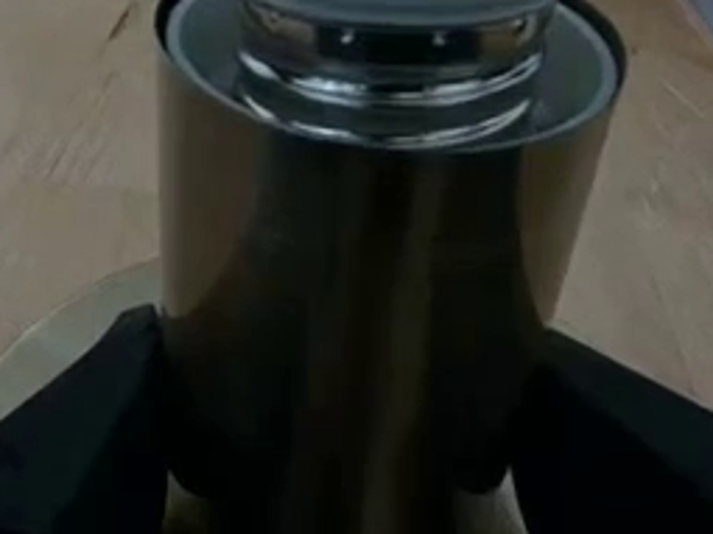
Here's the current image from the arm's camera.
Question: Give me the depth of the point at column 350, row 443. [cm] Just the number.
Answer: 8.3

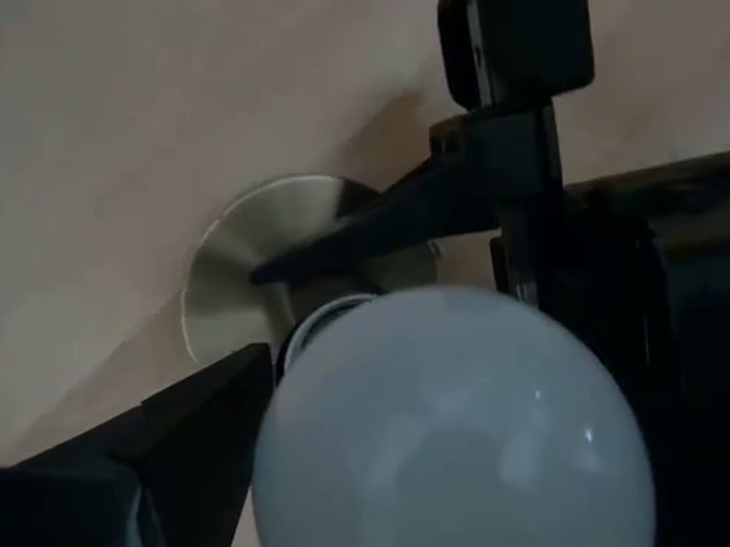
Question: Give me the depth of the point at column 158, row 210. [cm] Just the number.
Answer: 18.8

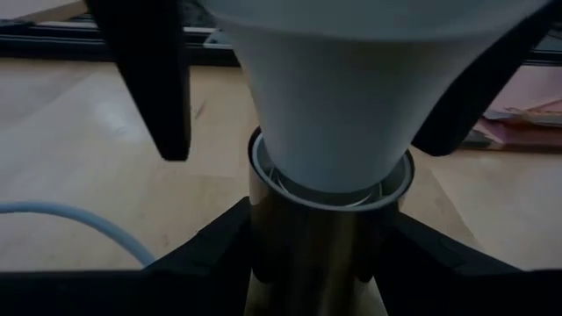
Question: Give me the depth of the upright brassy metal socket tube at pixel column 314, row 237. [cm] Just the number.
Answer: 6.6

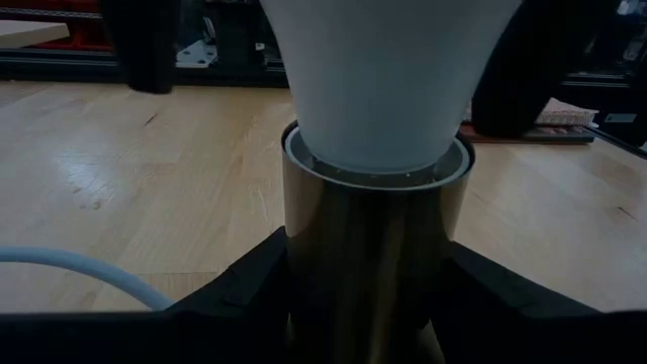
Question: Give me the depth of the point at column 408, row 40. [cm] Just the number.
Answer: 4.5

